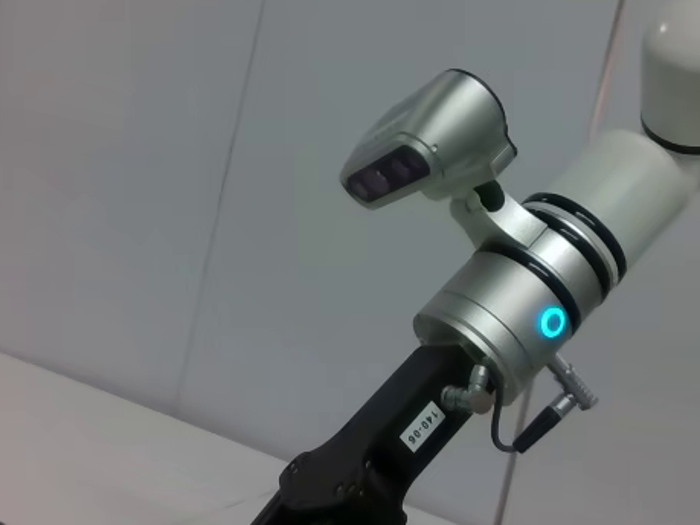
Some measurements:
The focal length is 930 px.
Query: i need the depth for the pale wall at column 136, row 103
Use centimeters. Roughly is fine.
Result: 101 cm
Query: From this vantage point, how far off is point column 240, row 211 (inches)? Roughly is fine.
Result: 37 in
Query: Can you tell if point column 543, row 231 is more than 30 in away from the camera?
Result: no
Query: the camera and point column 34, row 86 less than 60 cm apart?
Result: no
